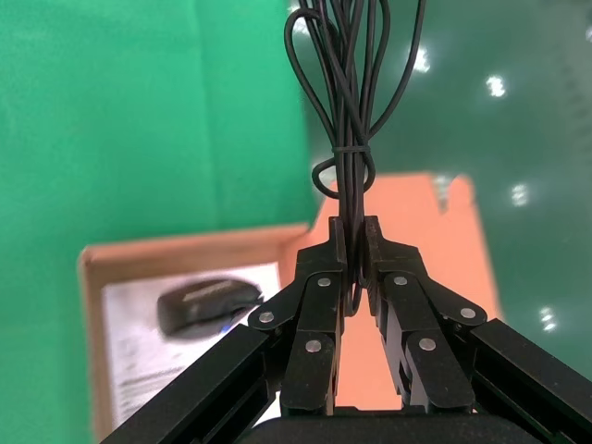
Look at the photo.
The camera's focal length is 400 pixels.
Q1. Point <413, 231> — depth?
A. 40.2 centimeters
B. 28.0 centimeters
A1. A.

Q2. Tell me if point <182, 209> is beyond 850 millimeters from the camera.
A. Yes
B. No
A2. B.

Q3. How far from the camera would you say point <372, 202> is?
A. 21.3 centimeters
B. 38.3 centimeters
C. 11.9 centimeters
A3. B.

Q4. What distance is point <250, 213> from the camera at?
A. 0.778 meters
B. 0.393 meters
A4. B.

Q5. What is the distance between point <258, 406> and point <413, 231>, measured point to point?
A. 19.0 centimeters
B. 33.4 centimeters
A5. B.

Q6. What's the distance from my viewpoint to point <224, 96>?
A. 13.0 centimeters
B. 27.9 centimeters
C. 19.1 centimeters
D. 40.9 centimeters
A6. D.

